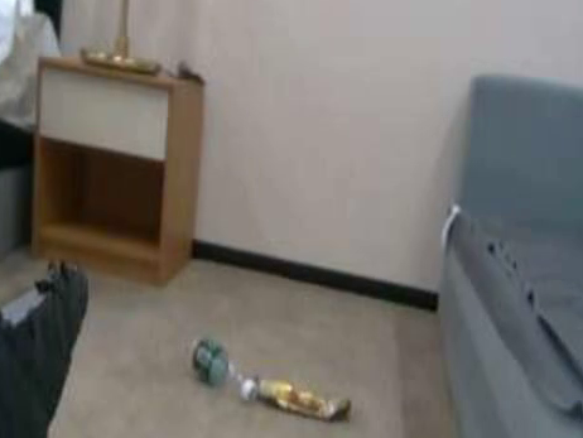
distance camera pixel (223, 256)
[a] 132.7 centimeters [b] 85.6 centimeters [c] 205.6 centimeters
c

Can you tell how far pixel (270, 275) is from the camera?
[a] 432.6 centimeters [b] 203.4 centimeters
b

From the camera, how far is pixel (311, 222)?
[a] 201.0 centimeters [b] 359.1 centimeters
a

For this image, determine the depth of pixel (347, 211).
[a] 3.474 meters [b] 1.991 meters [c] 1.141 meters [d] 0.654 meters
b

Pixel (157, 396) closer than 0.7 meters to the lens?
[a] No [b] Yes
a

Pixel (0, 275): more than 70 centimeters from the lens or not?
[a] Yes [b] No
a

